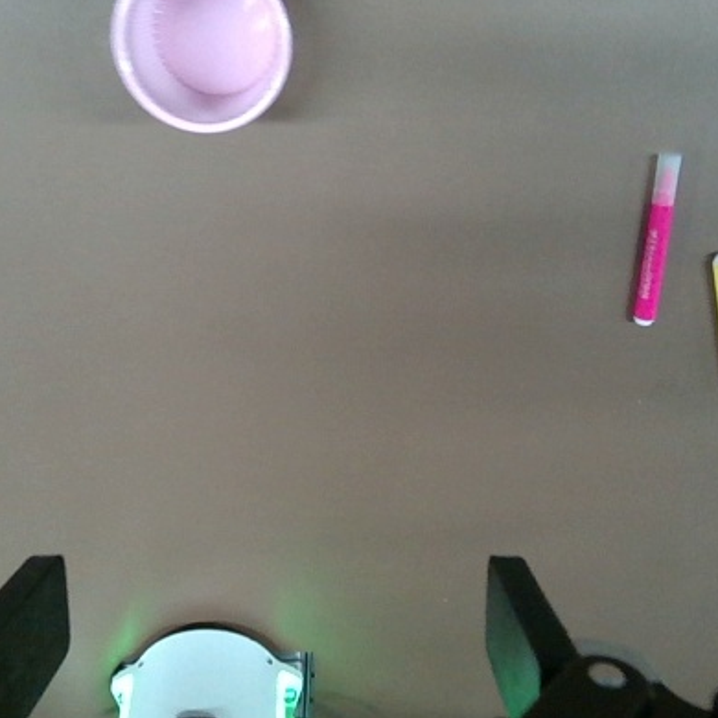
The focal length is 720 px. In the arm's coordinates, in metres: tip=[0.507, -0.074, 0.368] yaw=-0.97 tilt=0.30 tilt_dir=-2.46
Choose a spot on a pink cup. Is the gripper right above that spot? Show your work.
Pink cup: at (199, 21)
Spot straight below the gripper: (290, 221)
Error right in the image ≈ -0.050 m
Error up in the image ≈ 0.132 m
Image right, in the arm's axes = (cos(yaw), sin(yaw)) = (cos(-0.97), sin(-0.97)) = (0.565, -0.825)
Image up, in the arm's axes = (-sin(yaw), cos(yaw)) = (0.825, 0.565)
Move = error right × image right + error up × image up = -0.050 × (0.565, -0.825) + 0.132 × (0.825, 0.565) = (0.081, 0.116) m
Target = tip + move = (0.507, -0.074) + (0.081, 0.116) = (0.588, 0.042) m
Length of the move = √(0.081² + 0.116²) = 0.141 m
Lined up (within 0.02 m)? 0.141 ≥ 0.02, so no
